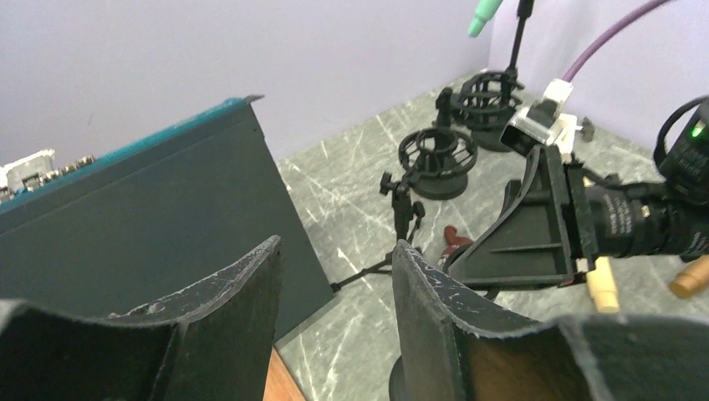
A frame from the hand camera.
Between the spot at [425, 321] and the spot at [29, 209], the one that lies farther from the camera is the spot at [29, 209].
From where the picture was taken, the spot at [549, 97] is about 12.0 inches away.
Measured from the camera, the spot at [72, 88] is 20.1 inches away.
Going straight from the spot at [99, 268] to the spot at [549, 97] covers 17.0 inches.
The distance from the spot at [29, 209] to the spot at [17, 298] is 3.1 inches.
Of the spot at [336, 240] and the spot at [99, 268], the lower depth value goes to the spot at [99, 268].
